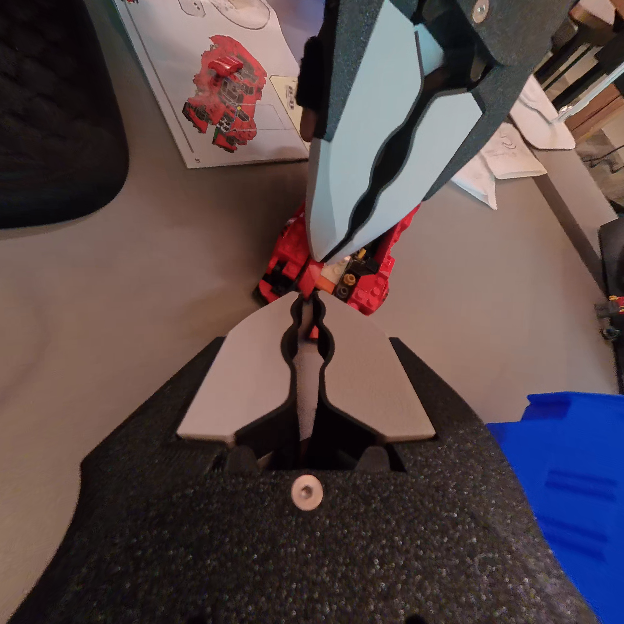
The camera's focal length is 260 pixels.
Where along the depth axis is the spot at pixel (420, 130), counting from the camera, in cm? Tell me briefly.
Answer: The camera is separated from the spot at pixel (420, 130) by 10.8 cm.
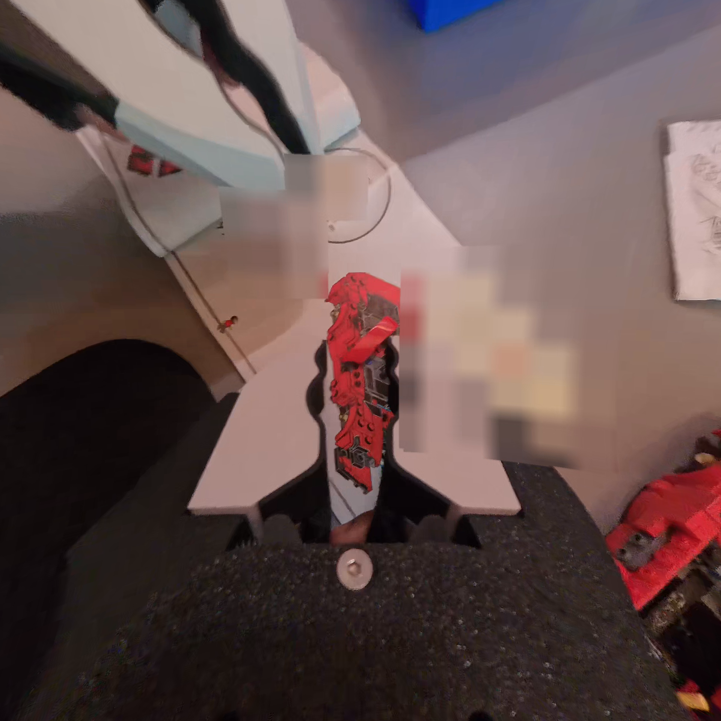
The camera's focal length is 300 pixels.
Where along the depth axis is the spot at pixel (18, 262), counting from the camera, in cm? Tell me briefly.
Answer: The camera is separated from the spot at pixel (18, 262) by 17.0 cm.
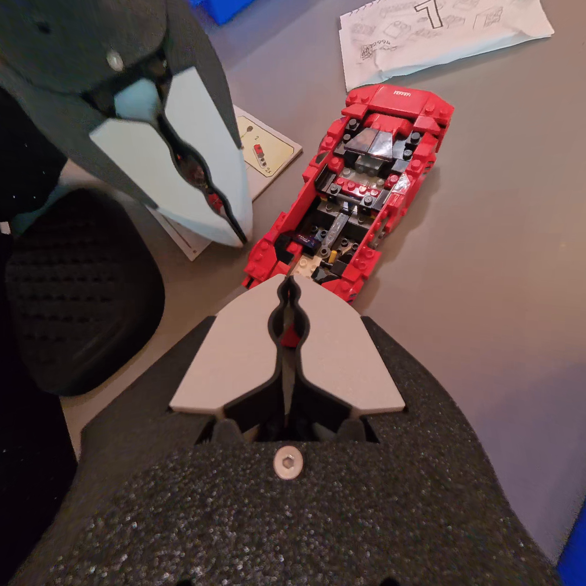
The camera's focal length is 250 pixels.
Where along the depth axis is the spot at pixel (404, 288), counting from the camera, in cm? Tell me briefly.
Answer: The camera is separated from the spot at pixel (404, 288) by 14.9 cm.
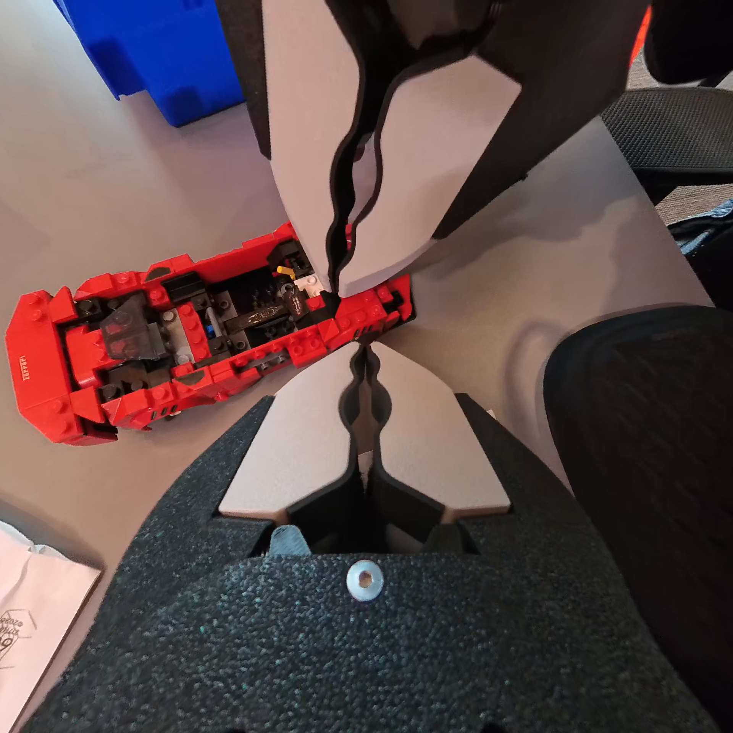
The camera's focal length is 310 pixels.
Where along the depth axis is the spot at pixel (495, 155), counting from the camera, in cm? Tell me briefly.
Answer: The camera is separated from the spot at pixel (495, 155) by 7.6 cm.
